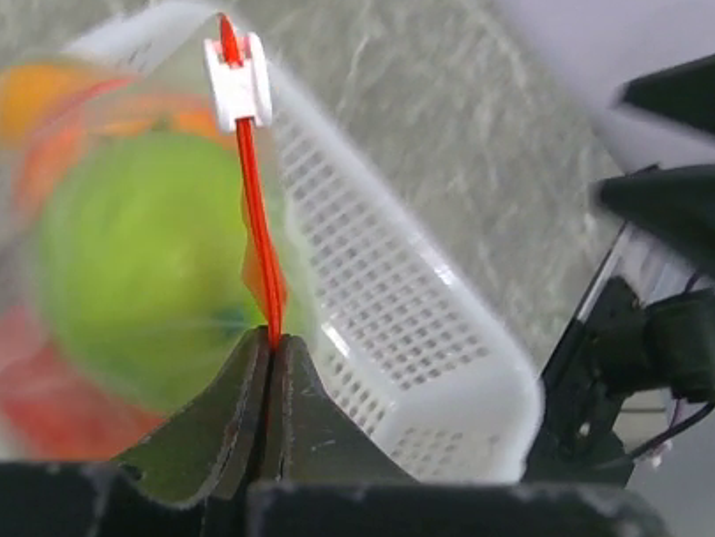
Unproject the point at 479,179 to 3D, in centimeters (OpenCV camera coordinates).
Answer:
(11.3, -8.3, 65.5)

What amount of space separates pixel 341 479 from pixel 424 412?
441 millimetres

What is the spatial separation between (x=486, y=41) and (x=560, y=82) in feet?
0.364

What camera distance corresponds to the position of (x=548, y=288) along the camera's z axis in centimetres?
66.3

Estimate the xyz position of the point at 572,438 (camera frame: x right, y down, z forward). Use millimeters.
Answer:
(185, 147, 611)

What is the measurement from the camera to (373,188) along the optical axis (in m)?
0.457

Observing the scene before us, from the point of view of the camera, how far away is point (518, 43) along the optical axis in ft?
2.482

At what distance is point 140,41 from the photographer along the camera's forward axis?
36.7 cm

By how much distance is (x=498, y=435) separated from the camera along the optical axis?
1.442 ft

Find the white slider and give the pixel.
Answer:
(237, 71)

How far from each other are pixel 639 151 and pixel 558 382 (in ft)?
1.152

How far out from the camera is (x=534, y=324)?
25.16 inches

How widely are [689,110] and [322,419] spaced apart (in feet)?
1.024

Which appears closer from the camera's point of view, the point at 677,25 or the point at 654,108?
the point at 654,108

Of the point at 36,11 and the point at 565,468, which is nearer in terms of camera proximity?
the point at 36,11

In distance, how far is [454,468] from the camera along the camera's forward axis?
433 millimetres

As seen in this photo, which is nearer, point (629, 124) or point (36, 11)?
point (36, 11)

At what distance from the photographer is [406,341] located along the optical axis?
51.5 cm

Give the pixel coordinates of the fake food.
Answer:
[140,264]
